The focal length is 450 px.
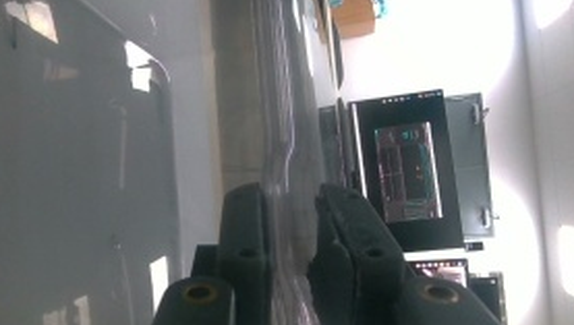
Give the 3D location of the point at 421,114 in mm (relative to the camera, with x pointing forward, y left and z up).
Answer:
(1756, -502, 176)

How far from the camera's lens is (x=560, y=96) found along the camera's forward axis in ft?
11.733

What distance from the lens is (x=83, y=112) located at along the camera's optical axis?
20.1cm

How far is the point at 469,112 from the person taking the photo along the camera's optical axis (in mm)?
3899

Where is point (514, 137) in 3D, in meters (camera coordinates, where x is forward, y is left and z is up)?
(3.936, -1.891, 0.199)

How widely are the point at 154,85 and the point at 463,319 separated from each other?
0.253 meters

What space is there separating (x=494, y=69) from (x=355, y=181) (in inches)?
108.94

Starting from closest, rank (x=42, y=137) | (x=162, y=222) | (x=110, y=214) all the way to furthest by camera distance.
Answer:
(x=42, y=137) → (x=110, y=214) → (x=162, y=222)

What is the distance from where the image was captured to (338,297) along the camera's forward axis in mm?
81

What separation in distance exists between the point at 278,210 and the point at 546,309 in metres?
4.481

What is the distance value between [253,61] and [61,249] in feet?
0.404

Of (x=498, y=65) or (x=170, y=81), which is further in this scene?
(x=498, y=65)

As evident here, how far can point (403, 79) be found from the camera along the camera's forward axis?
4054 millimetres

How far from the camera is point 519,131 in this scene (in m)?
3.934

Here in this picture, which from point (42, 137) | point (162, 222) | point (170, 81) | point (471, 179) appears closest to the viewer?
point (42, 137)

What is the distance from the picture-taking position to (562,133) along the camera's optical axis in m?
3.563

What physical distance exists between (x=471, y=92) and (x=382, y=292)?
4.241 meters

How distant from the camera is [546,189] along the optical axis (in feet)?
12.577

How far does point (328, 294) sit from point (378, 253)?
0.046ft

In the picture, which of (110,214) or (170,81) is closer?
(110,214)

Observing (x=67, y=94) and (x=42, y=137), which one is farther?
(x=67, y=94)

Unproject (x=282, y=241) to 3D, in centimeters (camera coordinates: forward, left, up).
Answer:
(9.5, 0.1, -1.7)

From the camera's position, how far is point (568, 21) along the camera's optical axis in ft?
11.216
